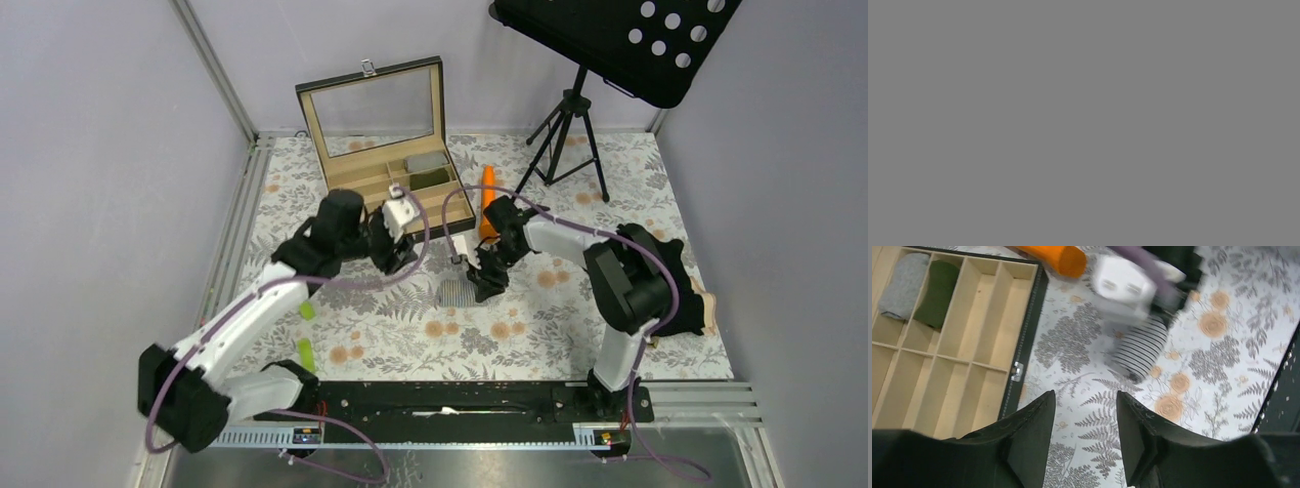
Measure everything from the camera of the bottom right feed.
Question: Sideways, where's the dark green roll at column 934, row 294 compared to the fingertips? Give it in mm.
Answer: Maybe 230 mm left.

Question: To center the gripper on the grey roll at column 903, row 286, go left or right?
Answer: That's left.

